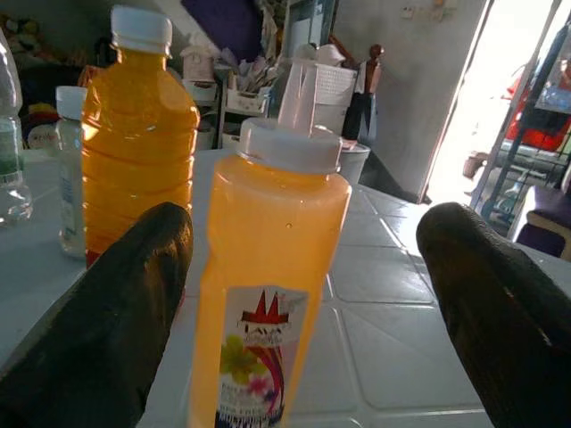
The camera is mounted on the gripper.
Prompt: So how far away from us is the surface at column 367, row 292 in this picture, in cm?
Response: 32.8

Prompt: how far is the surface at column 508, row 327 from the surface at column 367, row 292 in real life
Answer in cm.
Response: 27.0

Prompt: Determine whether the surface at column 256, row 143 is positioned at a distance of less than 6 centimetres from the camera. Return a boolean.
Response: false

